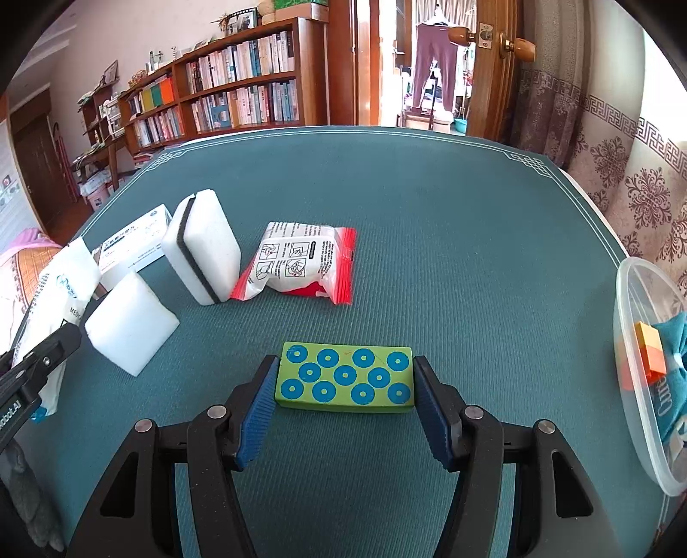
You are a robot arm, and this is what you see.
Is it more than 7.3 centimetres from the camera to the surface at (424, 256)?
Yes

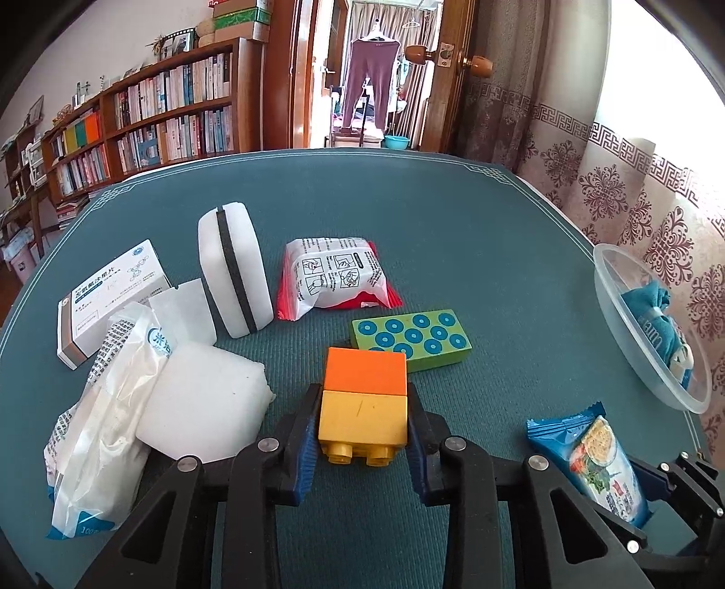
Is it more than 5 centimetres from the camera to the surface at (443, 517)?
Yes

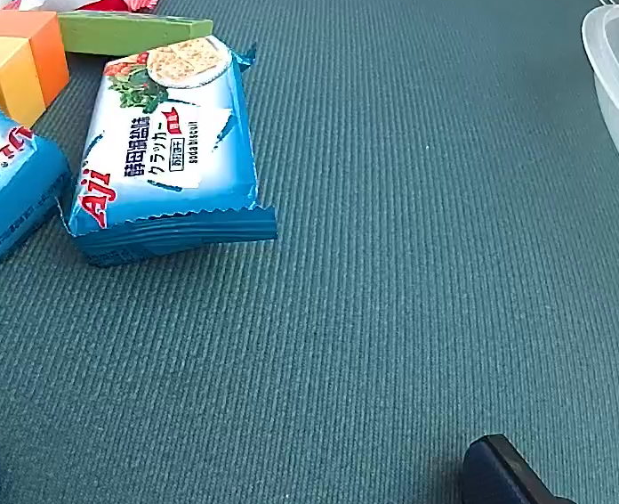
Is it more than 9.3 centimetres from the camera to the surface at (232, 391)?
Yes

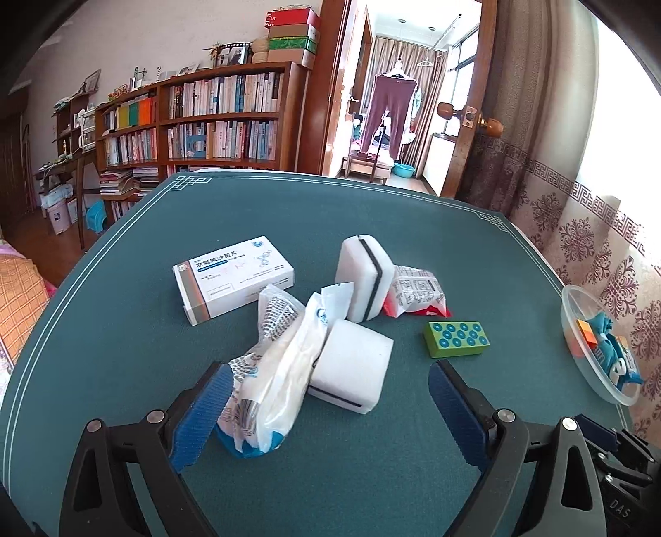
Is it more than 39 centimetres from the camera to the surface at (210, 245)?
No

